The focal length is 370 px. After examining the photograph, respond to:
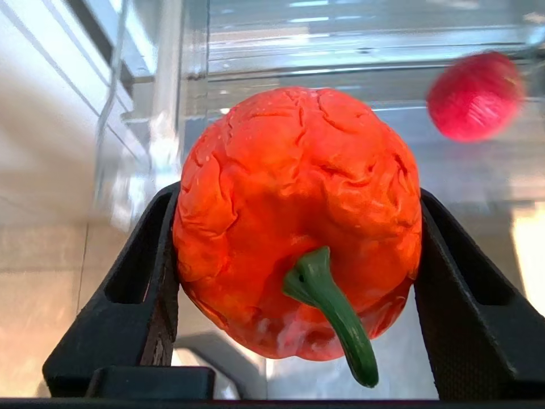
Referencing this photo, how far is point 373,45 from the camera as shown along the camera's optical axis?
450 mm

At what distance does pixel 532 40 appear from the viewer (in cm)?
42.1

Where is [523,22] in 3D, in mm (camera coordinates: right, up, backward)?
(288, 209, -424)

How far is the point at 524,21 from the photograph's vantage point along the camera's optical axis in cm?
42.3

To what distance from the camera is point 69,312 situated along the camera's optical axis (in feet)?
3.817

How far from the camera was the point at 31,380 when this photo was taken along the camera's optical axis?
43.75 inches

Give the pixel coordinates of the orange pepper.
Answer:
(297, 222)

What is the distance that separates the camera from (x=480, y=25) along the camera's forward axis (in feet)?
1.422

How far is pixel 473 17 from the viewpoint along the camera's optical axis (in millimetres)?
428

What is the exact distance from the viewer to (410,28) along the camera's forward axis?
0.439m
